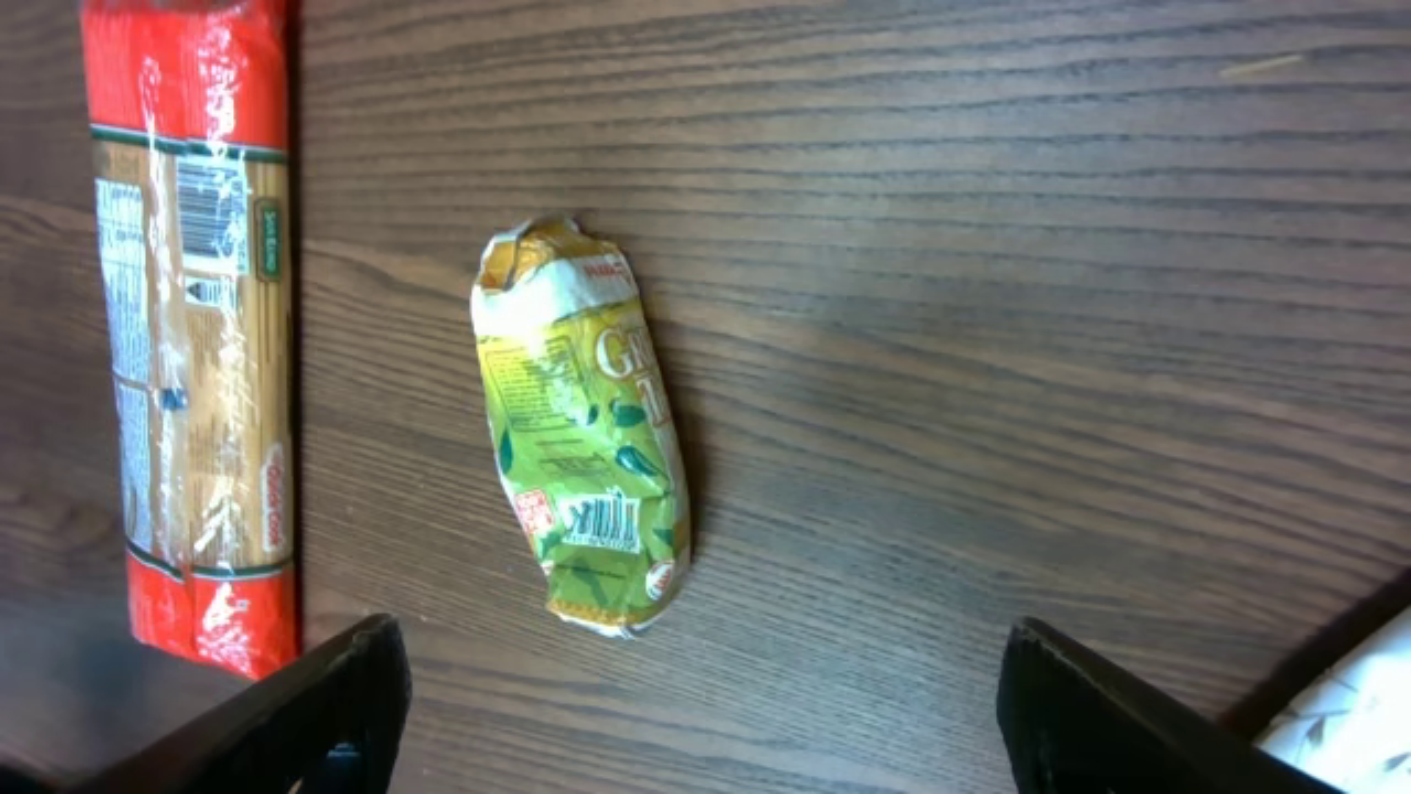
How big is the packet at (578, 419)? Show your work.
Actual size ≈ 13.3 cm
Opposite edges: (530, 224), (632, 633)
Size in pixels = √((632 − 530)² + (633 − 224)²) = 422 px
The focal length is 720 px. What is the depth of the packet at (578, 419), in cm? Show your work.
Distance = focal length × actual size ÷ size in pixels = 720 × 13.3 ÷ 422 = 22.7 cm
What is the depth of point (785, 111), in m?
0.229
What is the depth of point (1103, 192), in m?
0.206
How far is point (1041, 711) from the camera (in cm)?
8.4
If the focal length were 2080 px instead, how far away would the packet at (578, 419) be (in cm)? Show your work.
Distance = focal length × actual size ÷ size in pixels = 2080 × 13.3 ÷ 422 = 65.6 cm
